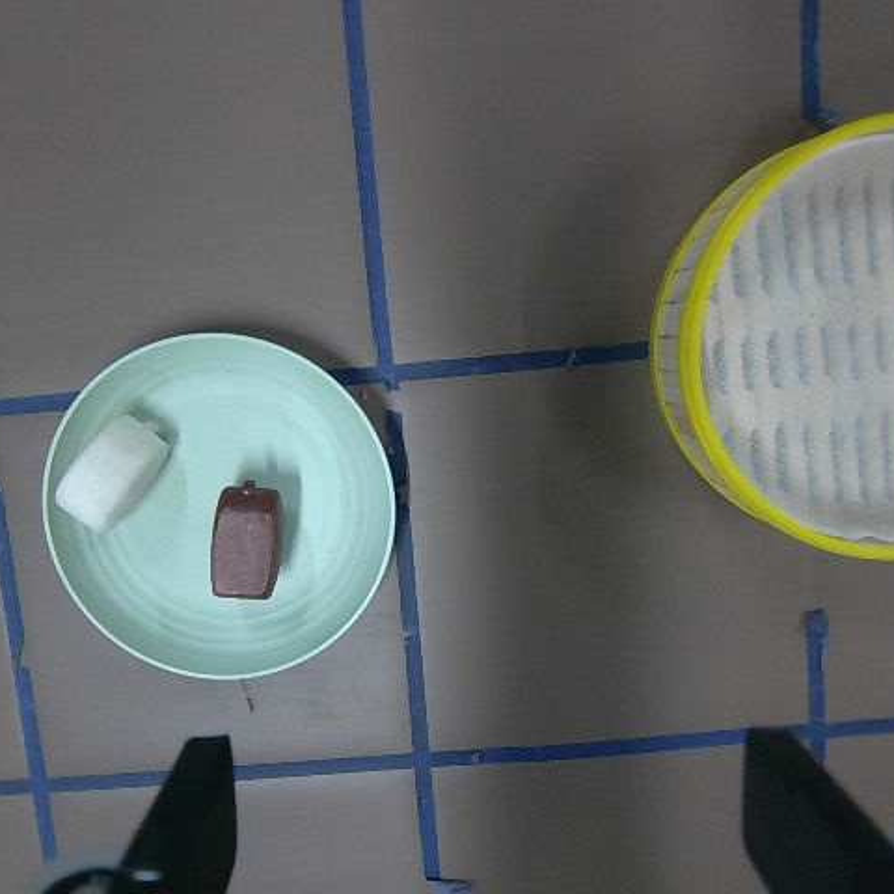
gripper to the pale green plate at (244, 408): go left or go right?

Left!

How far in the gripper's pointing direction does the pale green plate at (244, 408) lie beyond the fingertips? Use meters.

Approximately 0.344 meters.

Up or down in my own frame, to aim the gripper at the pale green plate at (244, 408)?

Up.

